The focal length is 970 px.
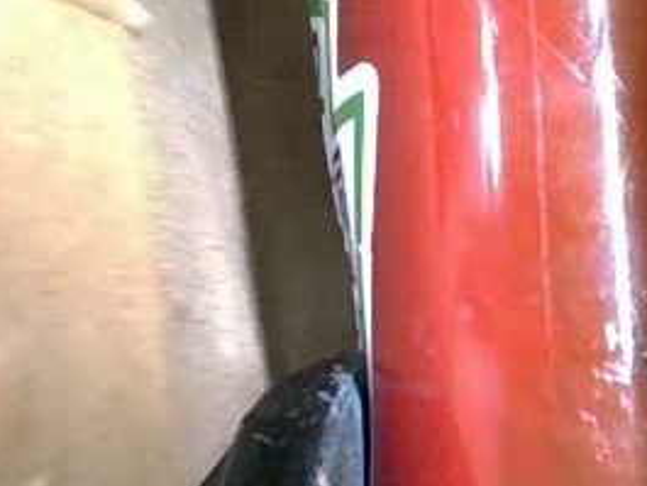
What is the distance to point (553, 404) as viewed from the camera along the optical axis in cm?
8.4

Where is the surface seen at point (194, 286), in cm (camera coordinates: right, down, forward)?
(-1.6, 0.6, 12.3)

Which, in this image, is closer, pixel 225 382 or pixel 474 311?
pixel 474 311

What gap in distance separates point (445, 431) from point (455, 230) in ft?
0.060

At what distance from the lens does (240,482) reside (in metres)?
0.074

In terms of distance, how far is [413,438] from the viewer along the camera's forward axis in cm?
8.8

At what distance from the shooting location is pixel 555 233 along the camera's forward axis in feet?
0.280

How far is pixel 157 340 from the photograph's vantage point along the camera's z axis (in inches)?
4.58

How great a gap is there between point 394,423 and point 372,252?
1.6 centimetres

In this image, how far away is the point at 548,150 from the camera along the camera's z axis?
8.6 cm

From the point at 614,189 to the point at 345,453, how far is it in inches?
1.33

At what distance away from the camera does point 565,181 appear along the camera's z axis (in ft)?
0.281

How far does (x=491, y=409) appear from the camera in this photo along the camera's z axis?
8.5 cm

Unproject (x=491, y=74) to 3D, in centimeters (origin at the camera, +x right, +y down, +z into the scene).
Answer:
(1.6, -1.5, 8.8)

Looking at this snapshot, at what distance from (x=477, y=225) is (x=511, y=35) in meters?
0.018

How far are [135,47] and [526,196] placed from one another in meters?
0.062

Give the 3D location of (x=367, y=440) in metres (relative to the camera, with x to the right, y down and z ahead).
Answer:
(0.004, 0.019, 0.092)

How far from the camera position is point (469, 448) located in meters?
0.085
